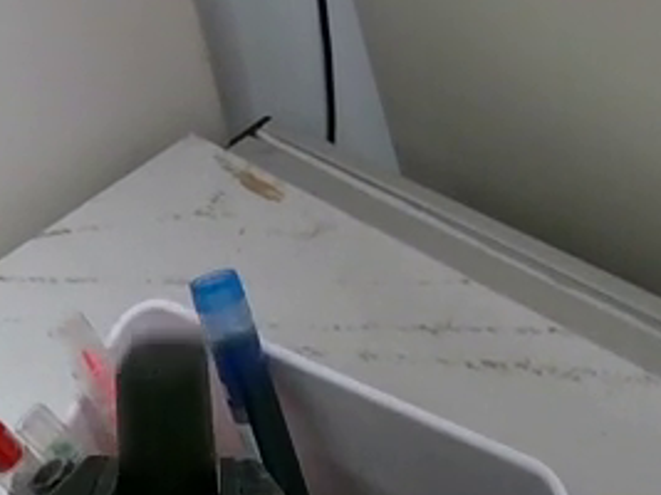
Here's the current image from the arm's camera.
Question: What's the distance to the surface at [617, 100] from the camera position?
Answer: 15.8 inches

Question: Work out how far the surface at [233, 285] is from the camera's viewpoint.
Answer: 7.1 inches

Question: How far is the surface at [526, 266] from where the picture was taken?
Answer: 16.0 inches

Question: depth from camera for the surface at [132, 268]
Answer: 16.1 inches

Question: distance the surface at [233, 285] and the surface at [545, 434]
Answer: 7.1 inches

